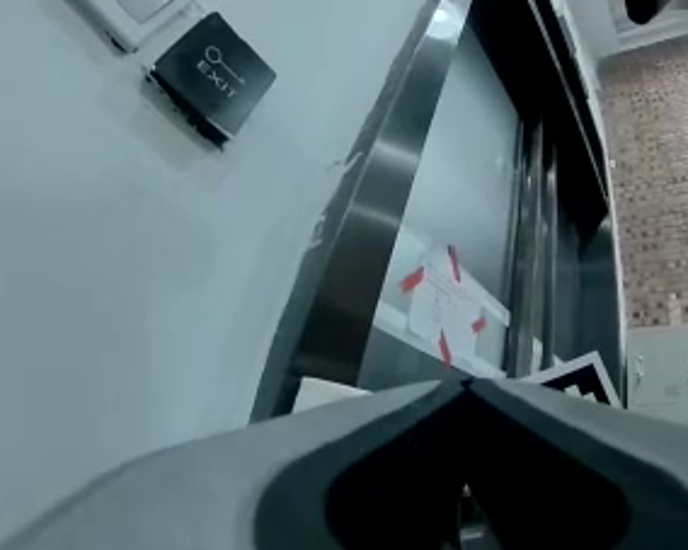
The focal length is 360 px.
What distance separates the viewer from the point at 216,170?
1.032 ft

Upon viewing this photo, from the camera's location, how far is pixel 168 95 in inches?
10.98

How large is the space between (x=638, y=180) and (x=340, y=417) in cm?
347.1

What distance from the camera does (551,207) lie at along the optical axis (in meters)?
1.39

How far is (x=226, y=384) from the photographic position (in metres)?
0.31

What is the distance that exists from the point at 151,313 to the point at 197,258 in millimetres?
55

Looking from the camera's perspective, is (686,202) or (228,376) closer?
(228,376)

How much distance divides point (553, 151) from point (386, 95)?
4.954 feet

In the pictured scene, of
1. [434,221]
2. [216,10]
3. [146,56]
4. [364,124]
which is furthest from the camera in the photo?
[434,221]

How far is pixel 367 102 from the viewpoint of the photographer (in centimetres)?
44.1

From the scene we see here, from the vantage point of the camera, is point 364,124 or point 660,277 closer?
point 364,124

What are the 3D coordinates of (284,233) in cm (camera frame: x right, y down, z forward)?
(-5.6, -3.8, 35.7)

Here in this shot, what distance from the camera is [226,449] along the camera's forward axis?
82 millimetres

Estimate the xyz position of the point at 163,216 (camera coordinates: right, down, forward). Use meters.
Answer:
(-0.139, -0.040, 0.284)

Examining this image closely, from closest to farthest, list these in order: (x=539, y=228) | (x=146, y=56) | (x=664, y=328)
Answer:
(x=146, y=56), (x=539, y=228), (x=664, y=328)

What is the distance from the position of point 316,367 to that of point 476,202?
883mm

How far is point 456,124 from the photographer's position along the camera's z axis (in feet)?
3.29

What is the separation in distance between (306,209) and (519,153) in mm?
1334

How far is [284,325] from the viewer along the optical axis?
0.33m

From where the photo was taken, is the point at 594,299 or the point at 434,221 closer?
the point at 434,221

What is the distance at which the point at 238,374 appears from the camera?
0.32 m

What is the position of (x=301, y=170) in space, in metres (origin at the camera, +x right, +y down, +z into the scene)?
(-0.046, -0.104, 0.374)

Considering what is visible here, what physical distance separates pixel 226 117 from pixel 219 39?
7.3 cm
